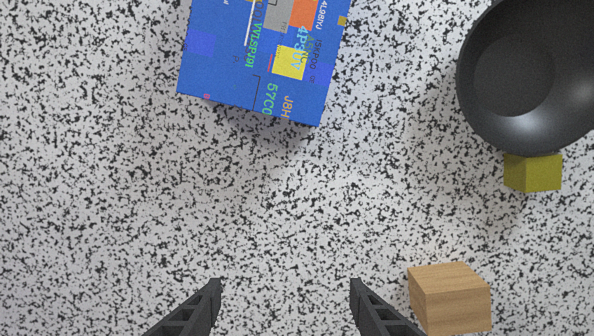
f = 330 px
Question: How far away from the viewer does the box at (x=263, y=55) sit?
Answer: Roughly 25.2cm from the viewpoint.

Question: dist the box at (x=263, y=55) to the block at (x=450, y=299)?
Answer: I'd say 26.2cm.

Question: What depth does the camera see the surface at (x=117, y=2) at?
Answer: Close to 29.6cm.

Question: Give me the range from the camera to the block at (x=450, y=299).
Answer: 29.1cm from the camera.

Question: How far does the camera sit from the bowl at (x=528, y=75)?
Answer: I'd estimate 30.2cm.

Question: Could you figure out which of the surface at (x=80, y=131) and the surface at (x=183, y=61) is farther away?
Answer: The surface at (x=80, y=131), I'd say.

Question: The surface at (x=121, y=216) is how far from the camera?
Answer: Estimated at 33.1cm.

